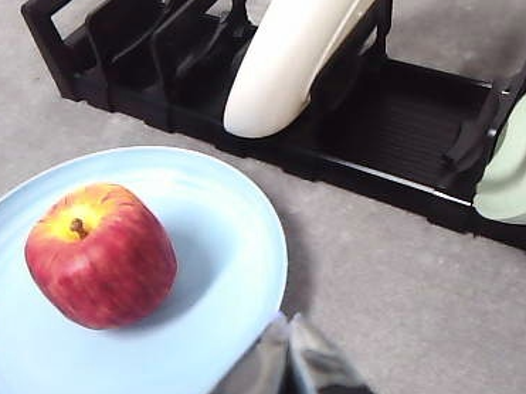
How broad is the apple, in centimeters?
Answer:
6.4 cm
What's the z-distance of the apple from the camera, in centimeters?
Answer:
30.6 cm
Calculate the distance from the blue plate at [9, 350] to the apple at [101, 255]. [centimeters]
Answer:
9.5 cm
